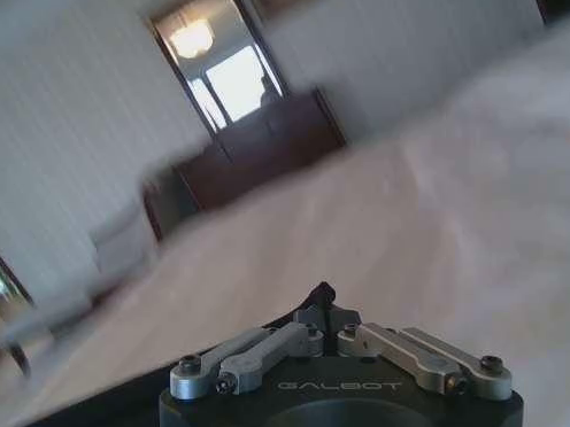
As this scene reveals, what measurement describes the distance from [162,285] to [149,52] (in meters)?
2.672

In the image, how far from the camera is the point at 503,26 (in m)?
2.986

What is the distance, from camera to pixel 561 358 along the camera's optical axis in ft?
1.074

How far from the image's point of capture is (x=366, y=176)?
3.621ft

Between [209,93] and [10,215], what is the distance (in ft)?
6.747

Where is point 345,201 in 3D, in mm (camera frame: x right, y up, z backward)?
(134, 26, -990)

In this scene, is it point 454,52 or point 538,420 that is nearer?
point 538,420

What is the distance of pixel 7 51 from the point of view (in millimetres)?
3480

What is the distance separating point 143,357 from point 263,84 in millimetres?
2827

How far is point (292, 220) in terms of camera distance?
1.062 meters

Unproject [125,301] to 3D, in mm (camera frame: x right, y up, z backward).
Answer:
(-408, -227, -1171)

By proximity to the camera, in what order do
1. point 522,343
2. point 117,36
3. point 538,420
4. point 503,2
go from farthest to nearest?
point 117,36 > point 503,2 > point 522,343 > point 538,420

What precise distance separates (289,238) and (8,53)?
3.530 meters

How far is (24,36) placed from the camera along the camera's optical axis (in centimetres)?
343.1

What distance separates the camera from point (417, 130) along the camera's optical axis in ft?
4.251

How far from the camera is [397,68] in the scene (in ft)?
10.389

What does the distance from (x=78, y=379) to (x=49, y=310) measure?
9.524ft

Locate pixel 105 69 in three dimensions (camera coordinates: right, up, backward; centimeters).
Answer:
(-135.1, 108.7, -343.2)

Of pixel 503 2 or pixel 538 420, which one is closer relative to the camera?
pixel 538 420

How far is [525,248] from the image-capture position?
0.476m

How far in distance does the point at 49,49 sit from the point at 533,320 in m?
3.877

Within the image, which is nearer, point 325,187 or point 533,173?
point 533,173

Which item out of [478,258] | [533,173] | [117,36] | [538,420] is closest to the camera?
[538,420]
